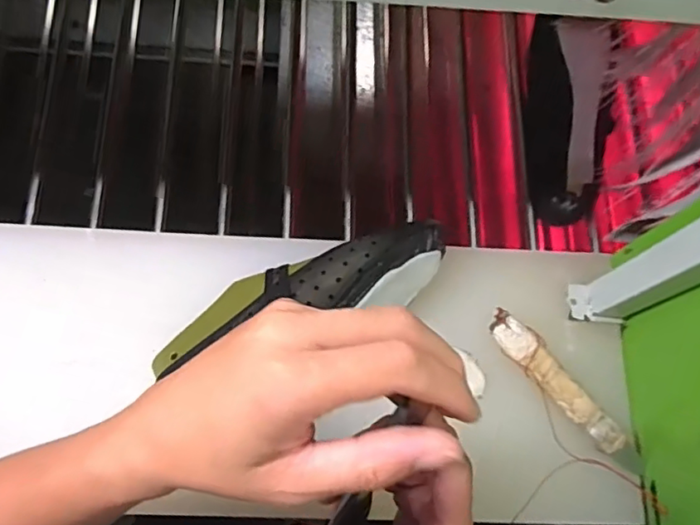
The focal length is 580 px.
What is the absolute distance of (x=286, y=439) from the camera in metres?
0.228

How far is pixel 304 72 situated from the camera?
0.901 m

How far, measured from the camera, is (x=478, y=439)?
48.7 cm

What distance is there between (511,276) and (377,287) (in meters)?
0.145

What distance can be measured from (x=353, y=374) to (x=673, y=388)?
0.370 metres

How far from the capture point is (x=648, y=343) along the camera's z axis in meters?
0.517

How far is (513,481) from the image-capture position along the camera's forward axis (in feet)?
1.558

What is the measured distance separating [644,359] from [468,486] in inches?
10.61

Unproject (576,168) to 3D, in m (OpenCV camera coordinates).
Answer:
(0.226, -0.092, 0.613)

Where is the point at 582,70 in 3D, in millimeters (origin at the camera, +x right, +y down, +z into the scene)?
(226, -186, 607)

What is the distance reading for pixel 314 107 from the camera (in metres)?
0.906

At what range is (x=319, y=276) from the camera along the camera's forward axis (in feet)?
1.465

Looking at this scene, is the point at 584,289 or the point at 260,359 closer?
the point at 260,359

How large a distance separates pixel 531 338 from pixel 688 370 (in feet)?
0.387

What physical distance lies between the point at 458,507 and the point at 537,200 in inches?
15.32

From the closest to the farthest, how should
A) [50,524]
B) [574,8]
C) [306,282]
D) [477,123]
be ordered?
[50,524] < [574,8] < [306,282] < [477,123]

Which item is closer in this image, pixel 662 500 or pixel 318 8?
pixel 662 500

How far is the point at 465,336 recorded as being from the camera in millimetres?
507

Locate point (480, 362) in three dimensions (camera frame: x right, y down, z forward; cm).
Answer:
(11.2, 8.8, 50.6)

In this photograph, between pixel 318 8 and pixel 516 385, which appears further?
pixel 318 8

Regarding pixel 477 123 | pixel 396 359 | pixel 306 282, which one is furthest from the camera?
pixel 477 123

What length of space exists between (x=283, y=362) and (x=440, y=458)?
2.82 inches

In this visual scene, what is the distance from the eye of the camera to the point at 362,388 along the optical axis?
0.221 metres
